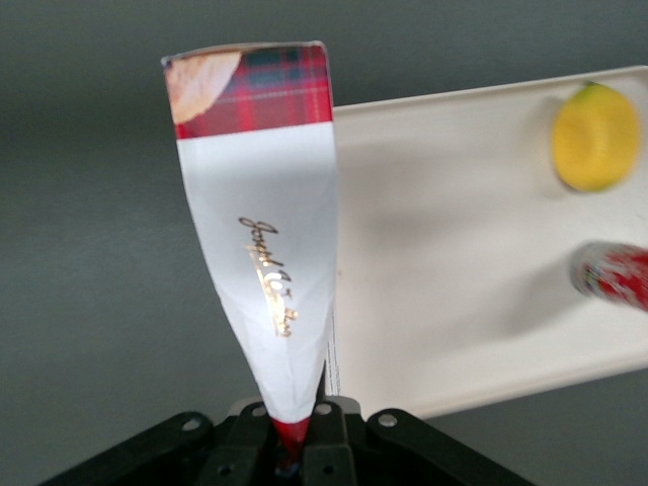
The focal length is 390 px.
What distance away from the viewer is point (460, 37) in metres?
0.32

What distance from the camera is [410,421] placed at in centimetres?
10.8

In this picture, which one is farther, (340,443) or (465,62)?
(465,62)

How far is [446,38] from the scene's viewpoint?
32.1 centimetres

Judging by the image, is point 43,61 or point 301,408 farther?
point 43,61

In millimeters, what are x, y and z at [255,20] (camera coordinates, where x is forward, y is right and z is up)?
(299, -55, 175)

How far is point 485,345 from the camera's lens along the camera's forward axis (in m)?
0.35

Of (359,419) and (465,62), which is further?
(465,62)

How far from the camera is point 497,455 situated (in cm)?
37.0

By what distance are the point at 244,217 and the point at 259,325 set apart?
28 mm

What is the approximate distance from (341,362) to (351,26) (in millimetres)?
275

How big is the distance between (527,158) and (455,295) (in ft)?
0.44

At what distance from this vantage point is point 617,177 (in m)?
0.31

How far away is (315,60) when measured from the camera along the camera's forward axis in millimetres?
90

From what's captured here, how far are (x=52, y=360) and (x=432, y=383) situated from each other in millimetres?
315

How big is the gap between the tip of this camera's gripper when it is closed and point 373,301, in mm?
178

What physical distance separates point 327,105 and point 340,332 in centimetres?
26.3

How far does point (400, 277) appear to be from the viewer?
1.096ft

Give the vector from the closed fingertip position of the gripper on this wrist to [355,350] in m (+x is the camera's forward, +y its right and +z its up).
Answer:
(0.173, 0.037, -0.035)

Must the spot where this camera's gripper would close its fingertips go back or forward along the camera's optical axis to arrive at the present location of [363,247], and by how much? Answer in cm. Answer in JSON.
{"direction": "forward", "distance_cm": 16.4}

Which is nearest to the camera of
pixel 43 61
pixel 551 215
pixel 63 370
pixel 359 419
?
pixel 359 419

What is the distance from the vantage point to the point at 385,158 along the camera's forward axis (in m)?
0.32

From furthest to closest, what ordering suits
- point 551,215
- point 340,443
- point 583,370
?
point 583,370
point 551,215
point 340,443

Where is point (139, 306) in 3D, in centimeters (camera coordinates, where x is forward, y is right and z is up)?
(31.2, -14.9, -4.6)

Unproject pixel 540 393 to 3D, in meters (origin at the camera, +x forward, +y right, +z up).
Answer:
(0.369, 0.202, -0.137)

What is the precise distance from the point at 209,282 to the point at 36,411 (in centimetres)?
16.9

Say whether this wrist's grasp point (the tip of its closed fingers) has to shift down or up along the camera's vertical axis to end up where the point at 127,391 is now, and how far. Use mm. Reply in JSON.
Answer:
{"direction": "down", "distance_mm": 64}
